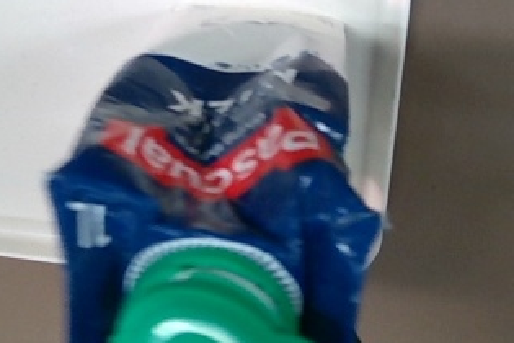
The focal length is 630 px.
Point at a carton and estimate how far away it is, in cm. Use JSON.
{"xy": [209, 201], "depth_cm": 11.1}
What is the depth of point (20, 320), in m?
0.358
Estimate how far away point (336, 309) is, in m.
0.109
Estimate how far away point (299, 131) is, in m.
0.121
